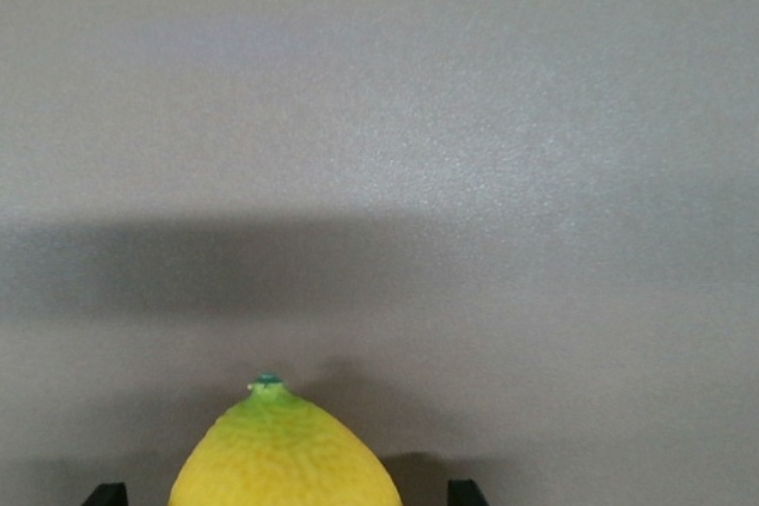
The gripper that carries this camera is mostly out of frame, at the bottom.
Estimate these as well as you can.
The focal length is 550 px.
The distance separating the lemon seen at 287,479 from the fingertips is 4.8cm.
